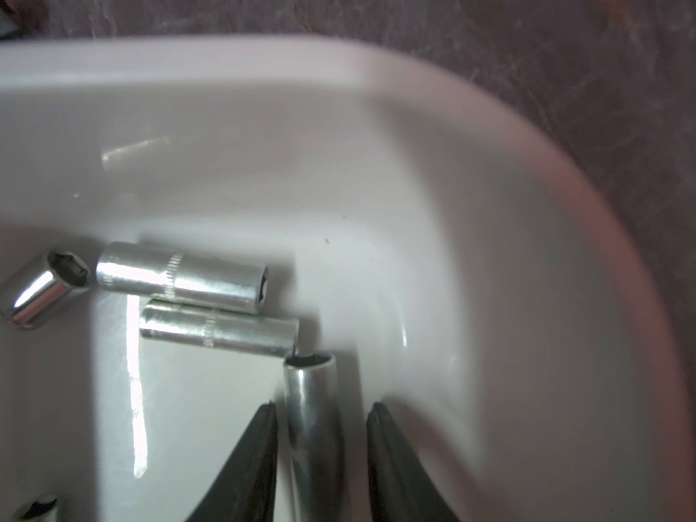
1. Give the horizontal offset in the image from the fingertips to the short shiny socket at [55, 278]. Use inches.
3.1 inches to the left
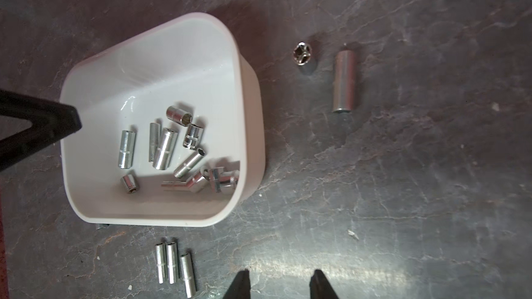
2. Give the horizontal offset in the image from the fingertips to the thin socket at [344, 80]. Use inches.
2.2 inches to the right
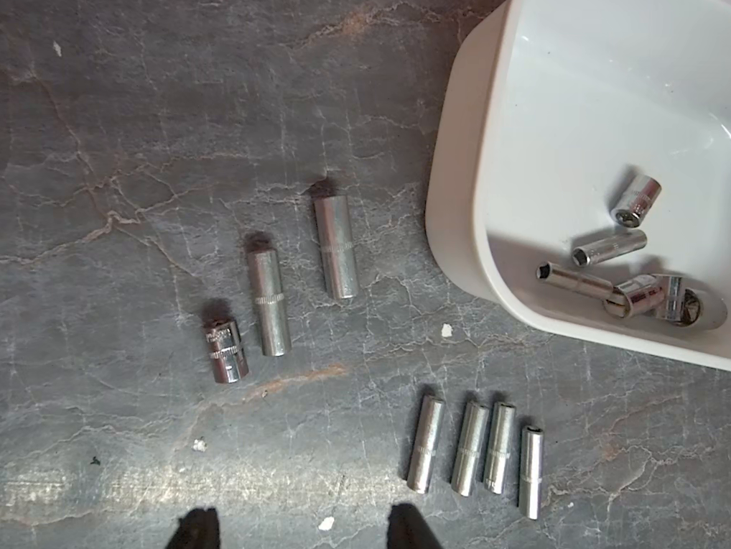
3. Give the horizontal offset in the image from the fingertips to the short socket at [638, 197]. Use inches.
8.1 inches to the right
